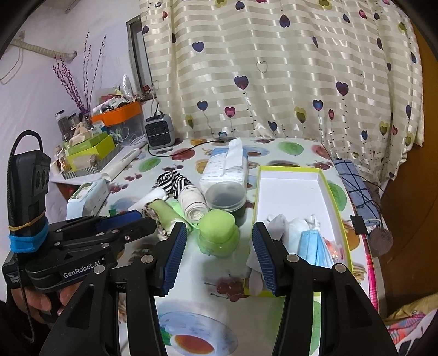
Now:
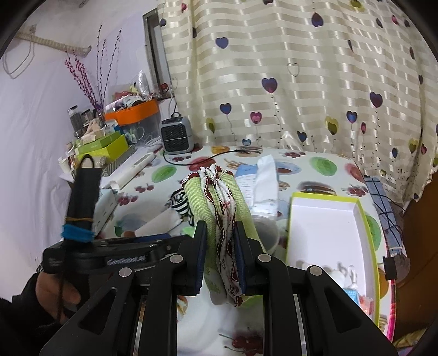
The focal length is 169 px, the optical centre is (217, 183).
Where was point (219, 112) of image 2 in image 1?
[197, 109]
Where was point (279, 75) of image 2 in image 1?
[249, 73]
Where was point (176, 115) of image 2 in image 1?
[158, 113]
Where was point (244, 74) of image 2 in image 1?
[218, 74]
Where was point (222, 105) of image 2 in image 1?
[199, 103]
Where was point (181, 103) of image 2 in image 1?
[162, 103]
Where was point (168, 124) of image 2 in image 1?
[151, 121]
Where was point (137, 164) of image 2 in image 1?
[125, 159]
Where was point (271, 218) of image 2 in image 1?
[239, 182]
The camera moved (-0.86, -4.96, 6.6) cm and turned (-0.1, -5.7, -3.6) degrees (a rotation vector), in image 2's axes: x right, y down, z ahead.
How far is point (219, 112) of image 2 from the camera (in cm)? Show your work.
In image 1: (197, 109)
Lens distortion: too large to triangulate
Estimated depth ~ 63.0 cm
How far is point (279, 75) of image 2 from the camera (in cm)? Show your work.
In image 1: (249, 73)
Lens distortion: too large to triangulate
Estimated depth ~ 49.6 cm
